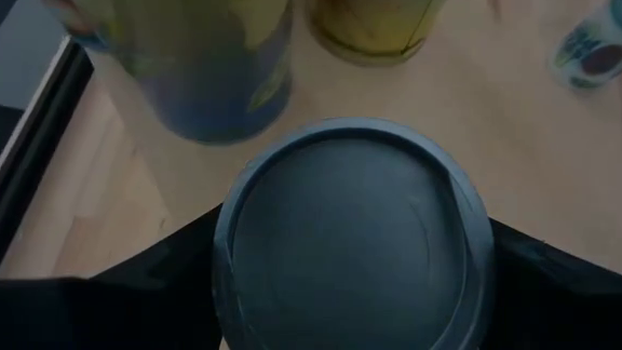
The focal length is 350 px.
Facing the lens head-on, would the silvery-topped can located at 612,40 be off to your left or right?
Left.
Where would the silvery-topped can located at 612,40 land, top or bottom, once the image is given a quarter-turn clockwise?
Bottom.
